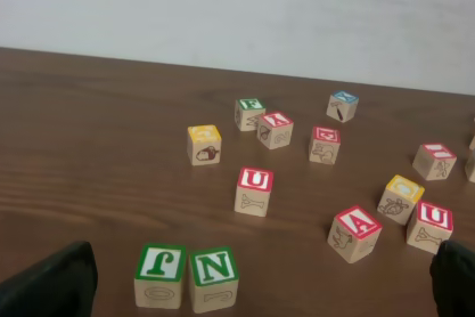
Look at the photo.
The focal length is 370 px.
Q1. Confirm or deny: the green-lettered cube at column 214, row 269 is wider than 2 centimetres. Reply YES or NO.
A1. YES.

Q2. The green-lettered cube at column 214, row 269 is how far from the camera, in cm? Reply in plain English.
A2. The distance between the lens and the green-lettered cube at column 214, row 269 is 25.0 centimetres.

